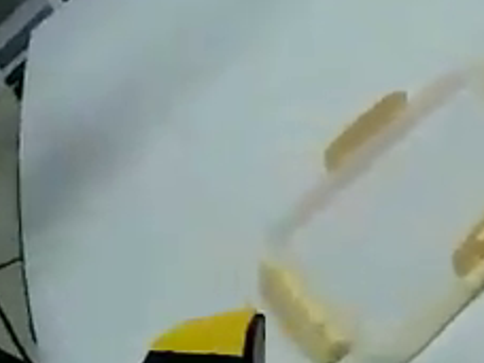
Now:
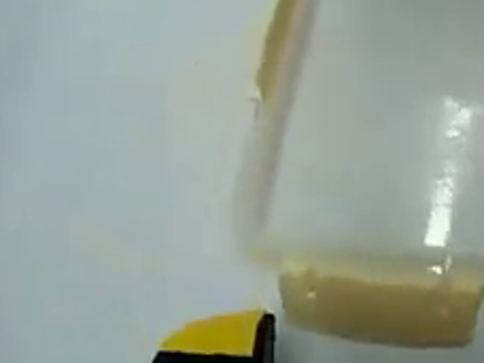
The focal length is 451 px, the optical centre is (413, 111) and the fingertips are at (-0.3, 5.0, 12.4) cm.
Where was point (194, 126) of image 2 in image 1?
[288, 165]
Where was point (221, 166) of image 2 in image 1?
[284, 198]
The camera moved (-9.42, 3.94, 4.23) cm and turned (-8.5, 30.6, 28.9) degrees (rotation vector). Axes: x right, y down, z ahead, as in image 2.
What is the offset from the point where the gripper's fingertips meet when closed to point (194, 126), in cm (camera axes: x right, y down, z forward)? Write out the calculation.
In image 1: (288, 165)
Lens distortion: too large to triangulate
Depth: about 17.6 cm
Right of the camera: about -9.3 cm
Down from the camera: about 0.6 cm
From the fingertips = (right, down, depth) - fingertips = (-9.3, 0.6, 17.6) - (-0.3, 5.0, 12.4) = (-9.0, -4.4, 5.2) cm
Would the fingertips close on that exact spot? no
